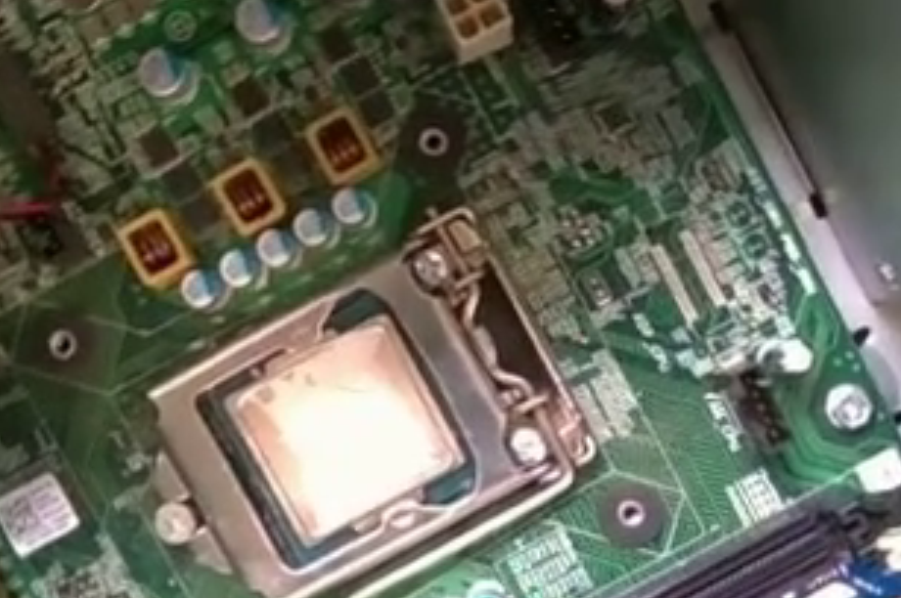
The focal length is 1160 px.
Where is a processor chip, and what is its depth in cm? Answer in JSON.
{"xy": [347, 435], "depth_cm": 20.3}
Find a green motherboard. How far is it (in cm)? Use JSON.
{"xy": [289, 303], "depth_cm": 20.5}
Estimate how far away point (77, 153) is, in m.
0.201
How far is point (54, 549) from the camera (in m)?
0.210
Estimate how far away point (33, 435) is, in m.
0.208
